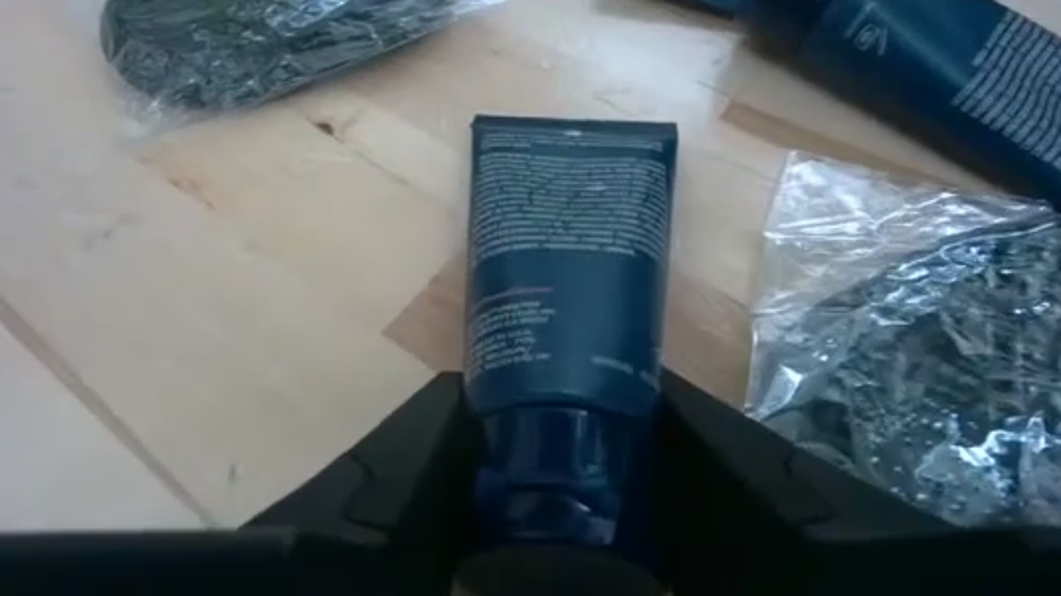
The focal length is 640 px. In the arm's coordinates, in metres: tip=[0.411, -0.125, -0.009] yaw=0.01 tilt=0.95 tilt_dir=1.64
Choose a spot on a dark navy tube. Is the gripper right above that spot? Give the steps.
Dark navy tube: at (563, 288)
Going straight down, the gripper lands at: (554, 385)
Gap right in the picture ≈ 0.002 m
Gap up in the picture ≈ 0.007 m
Picture right, in the arm's axes = (cos(yaw), sin(yaw)) = (cos(0.01), sin(0.01)) = (1.000, 0.010)
Picture up, in the arm's axes = (-sin(yaw), cos(yaw)) = (-0.010, 1.000)
Move = gap right × picture right + gap up × picture up = 0.002 × (1.000, 0.010) + 0.007 × (-0.010, 1.000) = (0.002, 0.007) m
New position = tip + move = (0.411, -0.125) + (0.002, 0.007) = (0.413, -0.118) m
Length of the move = √(0.002² + 0.007²) = 0.007 m
Lined up (within 0.02 m)? 0.007 < 0.02, so yes
